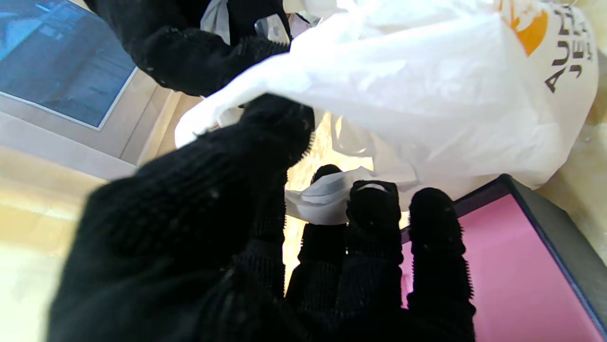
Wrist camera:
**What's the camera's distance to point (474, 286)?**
Maybe 7.4 inches.

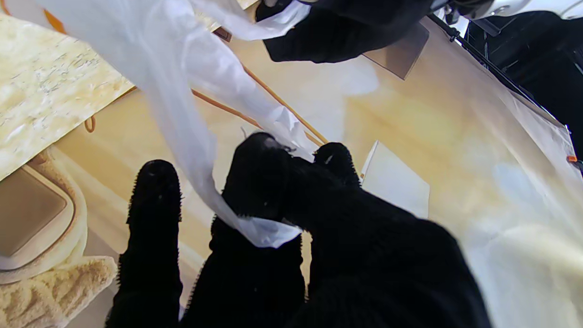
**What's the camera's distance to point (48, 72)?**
Maybe 10.8 inches.

